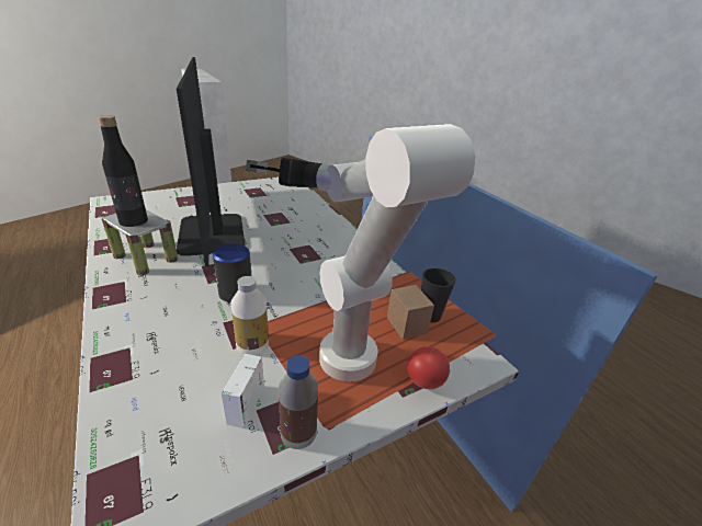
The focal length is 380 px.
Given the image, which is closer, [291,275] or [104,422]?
[104,422]

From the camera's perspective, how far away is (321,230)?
112.3 cm

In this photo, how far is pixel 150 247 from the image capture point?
0.978 metres

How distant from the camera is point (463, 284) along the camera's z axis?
1276 millimetres

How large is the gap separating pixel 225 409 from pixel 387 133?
443 mm

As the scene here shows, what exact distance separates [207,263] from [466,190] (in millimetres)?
797

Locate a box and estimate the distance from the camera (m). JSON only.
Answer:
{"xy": [409, 311], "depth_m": 0.715}

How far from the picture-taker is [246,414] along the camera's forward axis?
56.5 centimetres

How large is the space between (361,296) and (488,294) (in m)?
0.747

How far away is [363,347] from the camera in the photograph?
65.3 cm

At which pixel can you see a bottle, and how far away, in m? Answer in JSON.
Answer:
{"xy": [121, 175], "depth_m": 0.790}

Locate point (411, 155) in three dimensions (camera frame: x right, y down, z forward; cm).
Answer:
(5.8, -10.2, 35.7)

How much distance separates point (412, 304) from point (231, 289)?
37.4 centimetres

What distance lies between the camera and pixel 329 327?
0.769 meters

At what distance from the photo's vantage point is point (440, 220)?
1312 mm

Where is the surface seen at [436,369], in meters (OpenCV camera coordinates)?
(0.139, 0.175, 0.616)

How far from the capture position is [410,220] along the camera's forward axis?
17.45 inches

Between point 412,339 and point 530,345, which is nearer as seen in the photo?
point 412,339

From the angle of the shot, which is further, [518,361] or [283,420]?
[518,361]
